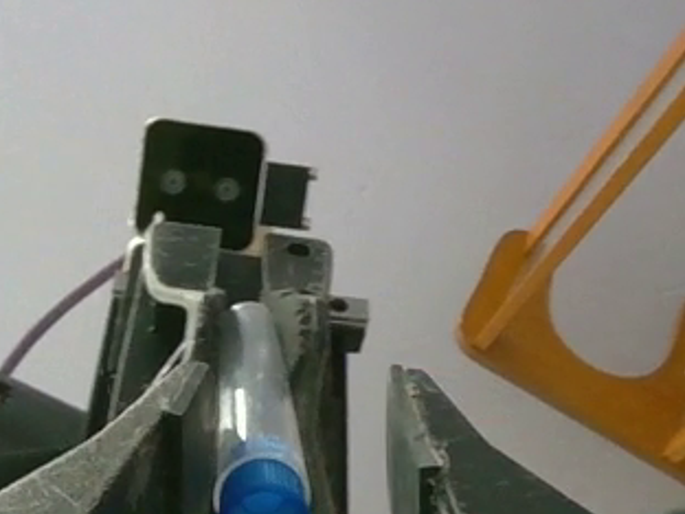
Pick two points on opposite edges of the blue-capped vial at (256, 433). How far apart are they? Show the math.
True span ≈ 1.3 cm
Endpoints: (218, 433), (297, 433)
Span in the image = 297 − 218 = 79 px
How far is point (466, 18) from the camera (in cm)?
72.4
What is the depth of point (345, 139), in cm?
71.9
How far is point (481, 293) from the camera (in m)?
0.615
